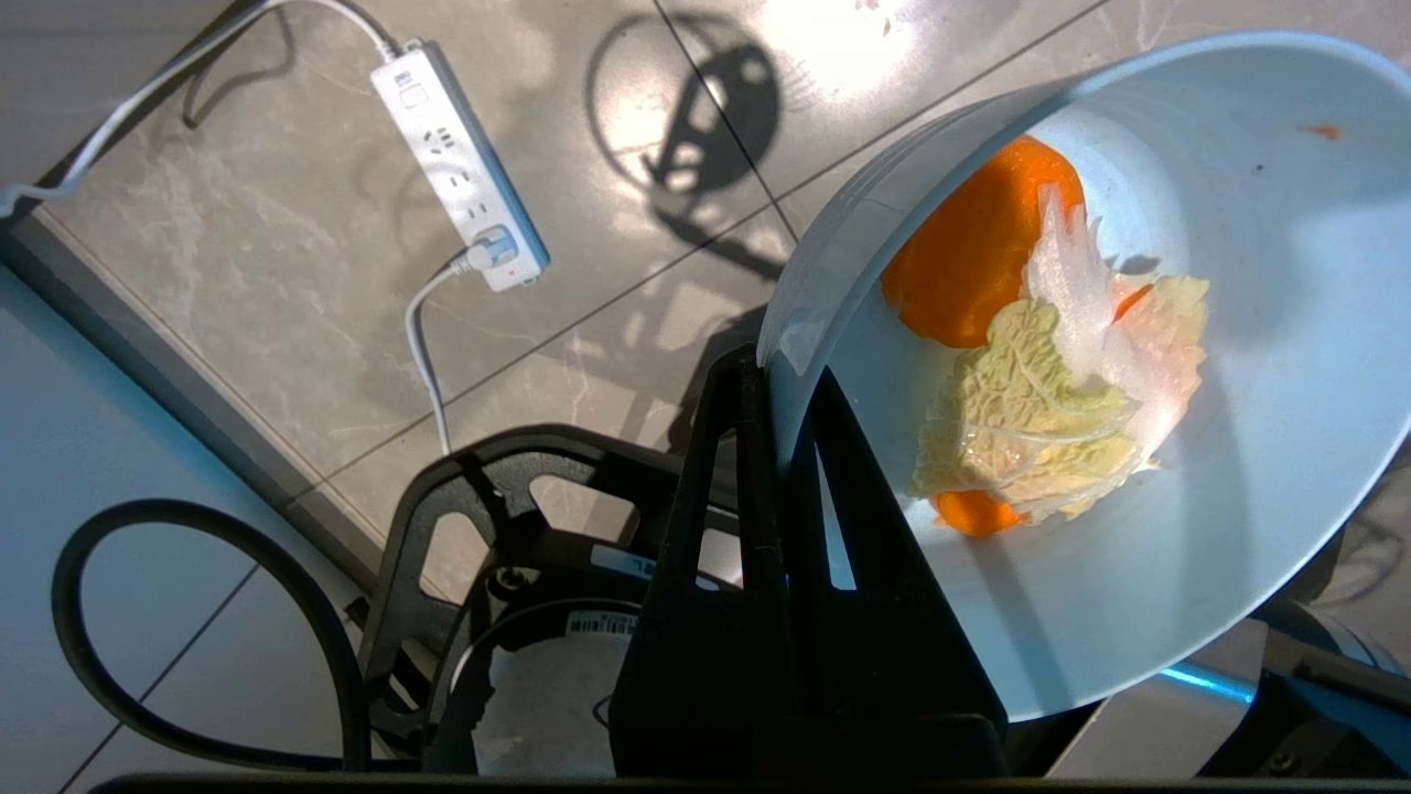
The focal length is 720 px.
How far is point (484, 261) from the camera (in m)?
0.637
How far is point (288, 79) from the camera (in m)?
0.618
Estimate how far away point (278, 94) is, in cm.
62.5
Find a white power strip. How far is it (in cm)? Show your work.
Location: (413, 81)
Edges: (431, 183), (492, 150)
Span in pixels = √((492 − 431)² + (183 − 150)²) = 69 px
Real span ≈ 6.0 cm
Depth = focal length × real span / span in pixels = 720 × 6.0 / 69 = 62.6 cm
